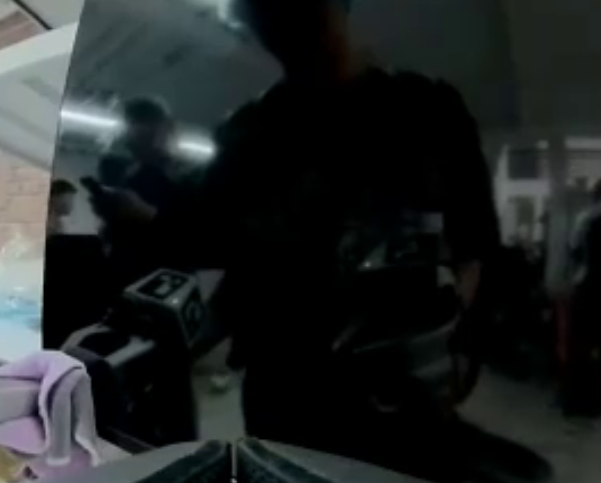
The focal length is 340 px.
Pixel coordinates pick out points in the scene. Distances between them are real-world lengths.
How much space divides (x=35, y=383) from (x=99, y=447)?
0.235 feet

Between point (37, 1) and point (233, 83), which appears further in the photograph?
point (37, 1)

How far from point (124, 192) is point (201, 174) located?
0.220 ft

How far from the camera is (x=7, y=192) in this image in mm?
1071

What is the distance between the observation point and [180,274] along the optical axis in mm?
208

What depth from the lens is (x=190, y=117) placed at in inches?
8.48

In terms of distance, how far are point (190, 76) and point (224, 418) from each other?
0.23 metres

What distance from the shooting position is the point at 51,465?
184 mm

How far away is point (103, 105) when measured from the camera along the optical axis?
0.787 ft

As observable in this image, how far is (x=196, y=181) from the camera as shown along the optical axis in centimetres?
21.0

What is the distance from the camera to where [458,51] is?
163 millimetres

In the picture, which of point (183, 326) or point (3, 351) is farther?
point (3, 351)

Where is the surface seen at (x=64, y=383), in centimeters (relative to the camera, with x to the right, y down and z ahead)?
(-16.5, 10.1, 19.5)

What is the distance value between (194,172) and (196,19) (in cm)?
11.8

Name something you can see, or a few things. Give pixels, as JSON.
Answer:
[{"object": "screen", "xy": [454, 140]}]

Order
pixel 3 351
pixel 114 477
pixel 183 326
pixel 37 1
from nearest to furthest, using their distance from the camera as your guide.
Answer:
pixel 114 477 < pixel 183 326 < pixel 3 351 < pixel 37 1

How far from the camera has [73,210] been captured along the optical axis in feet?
0.79

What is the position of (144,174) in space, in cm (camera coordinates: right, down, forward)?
(-10.7, -4.9, 22.2)
